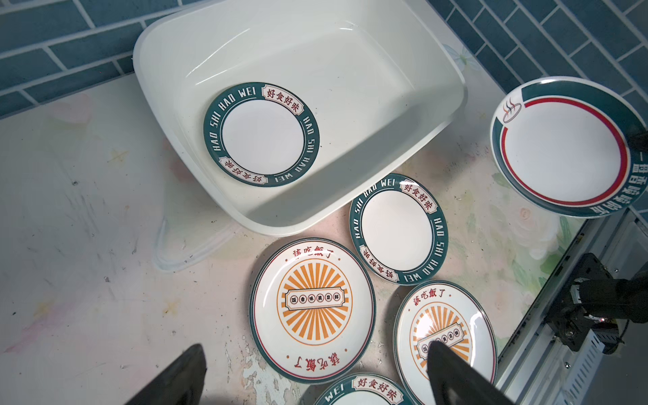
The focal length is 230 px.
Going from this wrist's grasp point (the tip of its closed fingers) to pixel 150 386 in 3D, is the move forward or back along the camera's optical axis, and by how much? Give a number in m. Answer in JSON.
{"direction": "back", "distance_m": 0.029}

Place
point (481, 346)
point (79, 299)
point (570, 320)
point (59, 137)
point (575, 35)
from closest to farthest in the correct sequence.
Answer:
point (79, 299) → point (59, 137) → point (481, 346) → point (570, 320) → point (575, 35)

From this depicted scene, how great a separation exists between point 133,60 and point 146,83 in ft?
0.099

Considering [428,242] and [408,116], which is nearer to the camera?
[428,242]

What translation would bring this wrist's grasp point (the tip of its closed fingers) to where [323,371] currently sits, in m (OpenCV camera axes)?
(0.009, 0.145, 0.209)

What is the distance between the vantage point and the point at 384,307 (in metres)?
0.356

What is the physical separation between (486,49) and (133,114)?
2.680ft

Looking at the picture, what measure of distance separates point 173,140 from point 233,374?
277 millimetres

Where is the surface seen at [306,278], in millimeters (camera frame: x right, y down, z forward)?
(-16, 88, 336)

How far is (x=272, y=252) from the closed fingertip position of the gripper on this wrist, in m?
0.252

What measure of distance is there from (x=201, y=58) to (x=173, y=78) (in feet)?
0.177

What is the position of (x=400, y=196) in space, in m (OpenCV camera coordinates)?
(0.148, -0.030, 0.405)

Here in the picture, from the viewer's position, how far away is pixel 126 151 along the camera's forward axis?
0.331 m

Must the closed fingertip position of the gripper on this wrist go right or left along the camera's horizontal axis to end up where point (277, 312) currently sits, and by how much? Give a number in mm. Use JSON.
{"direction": "left", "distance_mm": 55}

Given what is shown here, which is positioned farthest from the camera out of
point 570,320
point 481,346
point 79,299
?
point 570,320

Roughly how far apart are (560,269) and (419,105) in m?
0.418

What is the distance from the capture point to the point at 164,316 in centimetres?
28.9

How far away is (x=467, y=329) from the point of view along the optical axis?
1.218 ft

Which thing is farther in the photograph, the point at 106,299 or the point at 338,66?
the point at 338,66

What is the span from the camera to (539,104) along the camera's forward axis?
299 millimetres

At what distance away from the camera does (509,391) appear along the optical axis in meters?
0.363

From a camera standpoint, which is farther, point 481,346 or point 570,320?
point 570,320

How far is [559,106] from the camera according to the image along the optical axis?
294 millimetres

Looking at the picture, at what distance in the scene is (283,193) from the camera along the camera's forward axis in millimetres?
358

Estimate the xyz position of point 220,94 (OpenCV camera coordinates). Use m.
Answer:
(-0.149, -0.174, 0.351)

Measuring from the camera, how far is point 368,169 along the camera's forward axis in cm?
40.1

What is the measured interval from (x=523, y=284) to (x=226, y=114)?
595 millimetres
